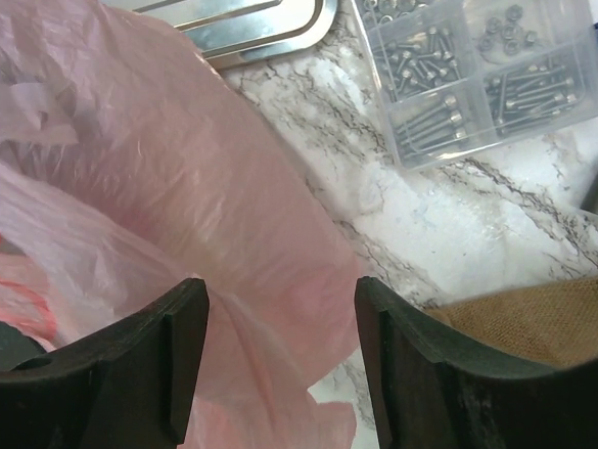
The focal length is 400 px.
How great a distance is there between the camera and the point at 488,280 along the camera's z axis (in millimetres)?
321

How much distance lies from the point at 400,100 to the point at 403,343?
0.26 m

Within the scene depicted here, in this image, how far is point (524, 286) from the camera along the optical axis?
315mm

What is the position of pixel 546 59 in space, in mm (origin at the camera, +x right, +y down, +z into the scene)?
(172, -114, 279)

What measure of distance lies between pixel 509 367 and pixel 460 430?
16mm

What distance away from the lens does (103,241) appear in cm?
16.1

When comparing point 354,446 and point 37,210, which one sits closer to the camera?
point 37,210

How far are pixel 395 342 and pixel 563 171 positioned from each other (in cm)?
27.7

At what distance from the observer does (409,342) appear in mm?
84

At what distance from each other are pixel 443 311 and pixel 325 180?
0.14m

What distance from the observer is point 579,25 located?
25.2cm

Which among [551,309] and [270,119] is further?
[270,119]

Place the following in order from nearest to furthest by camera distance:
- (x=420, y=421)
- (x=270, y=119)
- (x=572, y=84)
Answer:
(x=420, y=421) → (x=572, y=84) → (x=270, y=119)

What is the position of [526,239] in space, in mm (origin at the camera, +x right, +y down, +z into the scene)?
(177, 12, 310)

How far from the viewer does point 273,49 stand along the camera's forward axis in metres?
0.33

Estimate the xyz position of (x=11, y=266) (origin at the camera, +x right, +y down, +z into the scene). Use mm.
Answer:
(-177, 26, 243)

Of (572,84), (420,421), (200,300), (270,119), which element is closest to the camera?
(420,421)

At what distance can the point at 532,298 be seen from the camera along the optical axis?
297mm

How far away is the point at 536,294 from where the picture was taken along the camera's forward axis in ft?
0.98

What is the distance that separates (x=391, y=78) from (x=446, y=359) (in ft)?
0.90

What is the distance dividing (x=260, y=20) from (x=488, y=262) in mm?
267

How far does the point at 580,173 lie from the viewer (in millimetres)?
294

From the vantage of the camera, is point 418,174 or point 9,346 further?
point 9,346
